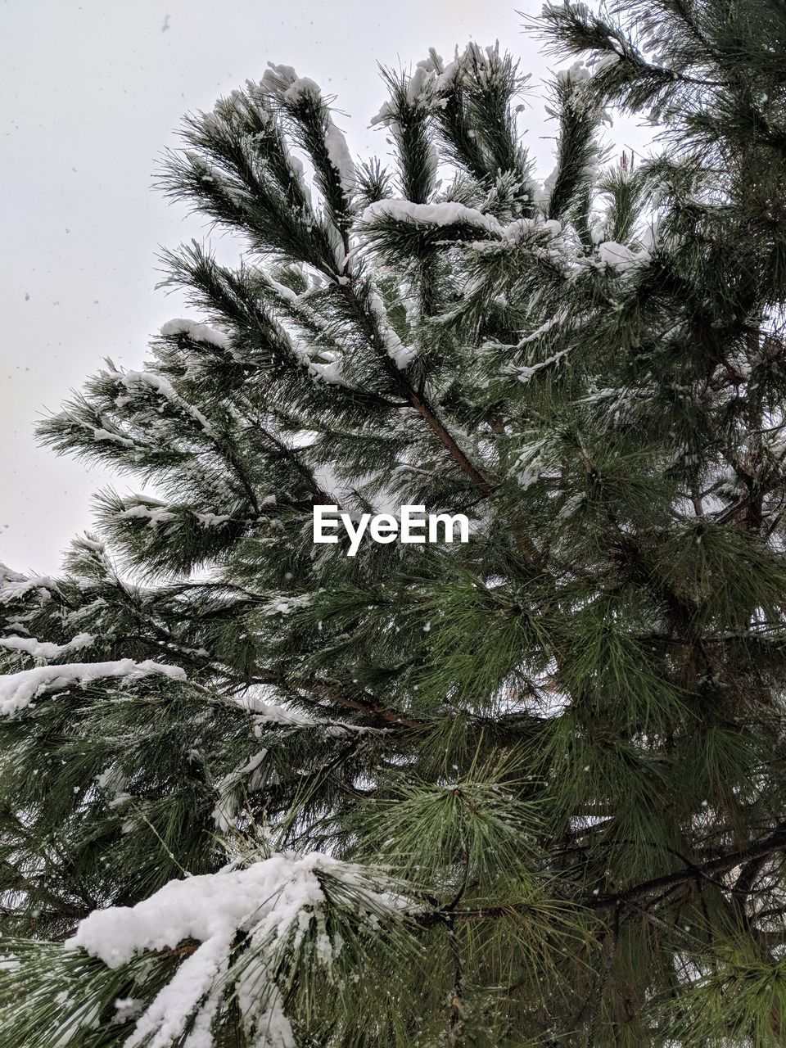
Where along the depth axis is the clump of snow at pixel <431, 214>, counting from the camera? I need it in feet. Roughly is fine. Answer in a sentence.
The depth of the clump of snow at pixel <431, 214> is 6 feet.
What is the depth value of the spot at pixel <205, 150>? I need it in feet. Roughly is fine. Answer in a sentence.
The spot at pixel <205, 150> lies at roughly 7 feet from the camera.
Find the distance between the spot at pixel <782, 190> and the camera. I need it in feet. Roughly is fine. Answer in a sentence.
Along the camera's viewing axis, the spot at pixel <782, 190> is 6 feet out.
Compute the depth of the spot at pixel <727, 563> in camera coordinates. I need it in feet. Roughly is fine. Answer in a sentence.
The photo places the spot at pixel <727, 563> at a depth of 6 feet.
